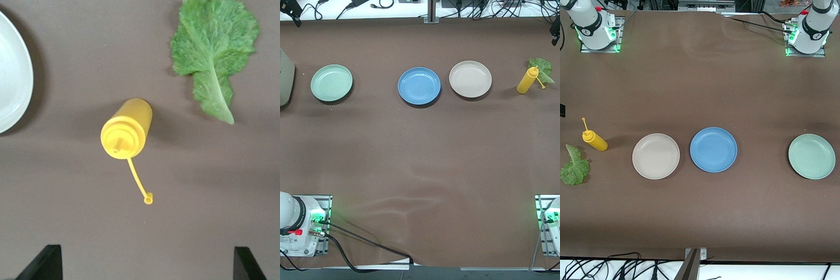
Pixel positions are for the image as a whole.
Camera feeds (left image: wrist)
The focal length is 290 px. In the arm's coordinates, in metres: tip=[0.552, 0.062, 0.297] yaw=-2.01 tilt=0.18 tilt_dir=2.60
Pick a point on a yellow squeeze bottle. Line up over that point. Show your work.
Yellow squeeze bottle: pixel (126, 128)
Going straight down, the gripper lands at: (164, 128)
Gap right in the picture ≈ -0.034 m
Gap up in the picture ≈ 0.035 m
Picture right, in the arm's axes = (cos(yaw), sin(yaw)) = (cos(-2.01), sin(-2.01)) = (-0.425, -0.905)
Picture up, in the arm's axes = (-sin(yaw), cos(yaw)) = (0.905, -0.425)
Move = gap right * picture right + gap up * picture up = -0.034 * (-0.425, -0.905) + 0.035 * (0.905, -0.425) = (0.046, 0.016) m
New position = tip + move = (0.552, 0.062) + (0.046, 0.016) = (0.598, 0.078) m
Length of the move = sqrt(0.046^2 + 0.016^2) = 0.049 m
Lined up already (within 0.02 m)? 0.049 >= 0.02, so no
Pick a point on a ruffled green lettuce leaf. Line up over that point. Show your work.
Ruffled green lettuce leaf: pixel (215, 39)
Going straight down, the gripper lands at: (164, 128)
Gap right in the picture ≈ 0.071 m
Gap up in the picture ≈ 0.127 m
Picture right, in the arm's axes = (cos(yaw), sin(yaw)) = (cos(-2.01), sin(-2.01)) = (-0.425, -0.905)
Picture up, in the arm's axes = (-sin(yaw), cos(yaw)) = (0.905, -0.425)
Move = gap right * picture right + gap up * picture up = 0.071 * (-0.425, -0.905) + 0.127 * (0.905, -0.425) = (0.085, -0.118) m
New position = tip + move = (0.552, 0.062) + (0.085, -0.118) = (0.637, -0.056) m
Length of the move = sqrt(0.085^2 + (-0.118)^2) = 0.145 m
Lined up already (within 0.02 m)? 0.145 >= 0.02, so no
